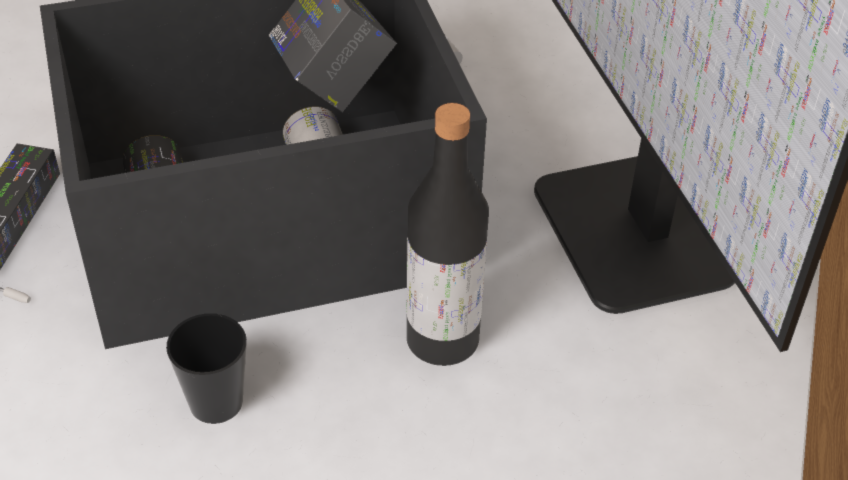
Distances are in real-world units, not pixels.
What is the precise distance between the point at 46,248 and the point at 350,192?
0.382m

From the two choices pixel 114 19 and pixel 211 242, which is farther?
pixel 114 19

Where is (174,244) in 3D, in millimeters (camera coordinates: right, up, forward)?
(-241, -4, 1221)

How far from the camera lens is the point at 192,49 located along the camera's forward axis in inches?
55.82

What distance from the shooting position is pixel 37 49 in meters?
1.645

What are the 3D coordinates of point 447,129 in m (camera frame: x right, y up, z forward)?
(0.020, 0.096, 1.095)

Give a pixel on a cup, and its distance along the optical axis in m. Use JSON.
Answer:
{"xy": [209, 353], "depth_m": 1.241}

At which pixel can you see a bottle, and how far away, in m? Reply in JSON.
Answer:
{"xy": [446, 249], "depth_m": 1.168}

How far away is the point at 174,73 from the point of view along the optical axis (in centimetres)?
143.4

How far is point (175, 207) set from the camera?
118.9 centimetres

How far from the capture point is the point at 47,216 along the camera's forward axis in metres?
1.430

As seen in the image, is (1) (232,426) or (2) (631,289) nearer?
(1) (232,426)

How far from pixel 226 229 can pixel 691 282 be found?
1.647 feet

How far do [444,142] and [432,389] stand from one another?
0.285 meters

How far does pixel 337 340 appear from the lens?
1.311m

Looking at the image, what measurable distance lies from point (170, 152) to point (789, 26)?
2.323ft

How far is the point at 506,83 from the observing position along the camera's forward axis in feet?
5.293

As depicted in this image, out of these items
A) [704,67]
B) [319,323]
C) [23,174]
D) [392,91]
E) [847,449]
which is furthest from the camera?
[847,449]

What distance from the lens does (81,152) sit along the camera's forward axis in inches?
52.60
